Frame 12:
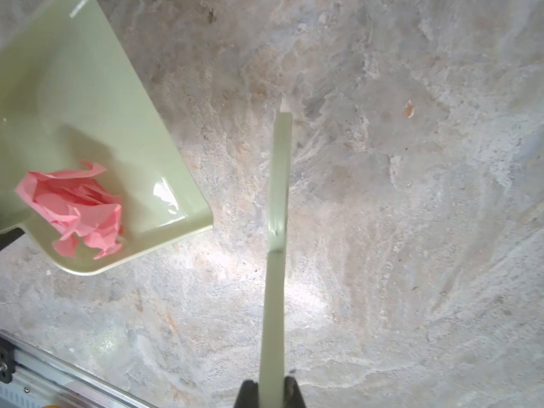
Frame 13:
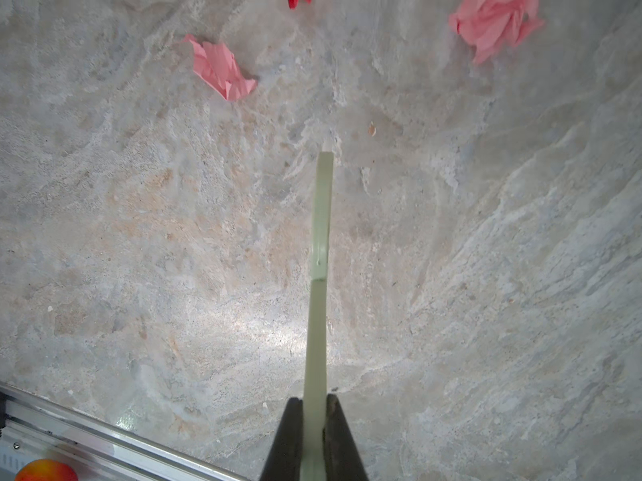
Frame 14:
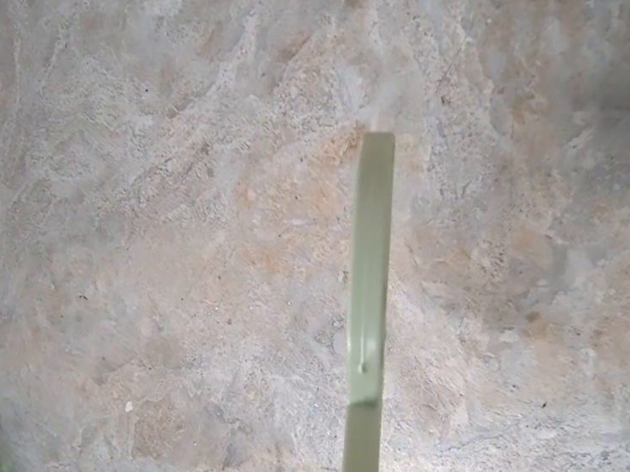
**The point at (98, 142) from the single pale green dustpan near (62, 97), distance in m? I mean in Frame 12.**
Around 0.031 meters

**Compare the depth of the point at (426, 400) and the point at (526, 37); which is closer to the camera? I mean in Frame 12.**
The point at (526, 37)

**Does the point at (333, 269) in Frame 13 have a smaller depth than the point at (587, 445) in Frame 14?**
Nope

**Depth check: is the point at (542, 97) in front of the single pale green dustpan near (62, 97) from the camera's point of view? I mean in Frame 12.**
Nope

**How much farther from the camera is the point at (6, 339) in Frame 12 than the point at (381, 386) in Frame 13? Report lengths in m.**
0.133 meters

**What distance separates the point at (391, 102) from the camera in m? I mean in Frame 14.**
Around 0.285 meters

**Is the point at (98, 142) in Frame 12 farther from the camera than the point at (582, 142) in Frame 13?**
Nope

